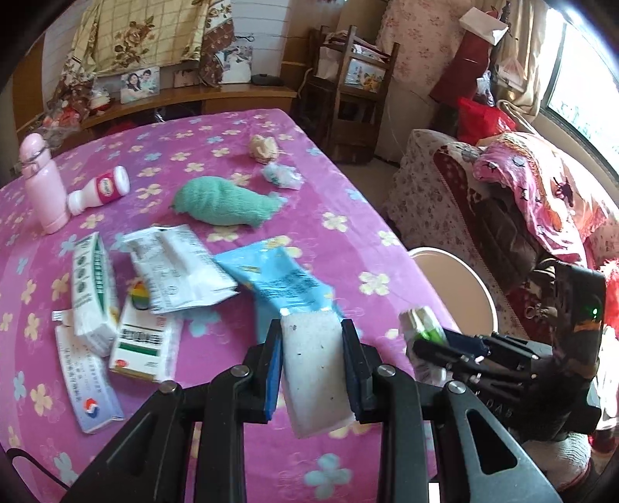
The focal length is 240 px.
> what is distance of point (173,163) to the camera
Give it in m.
That's 0.359 meters.
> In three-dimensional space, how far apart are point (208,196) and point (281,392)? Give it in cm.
I'd say 21.9 centimeters.
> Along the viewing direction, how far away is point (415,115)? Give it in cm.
Depth: 126.7 centimeters.
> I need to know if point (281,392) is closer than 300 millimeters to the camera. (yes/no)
yes
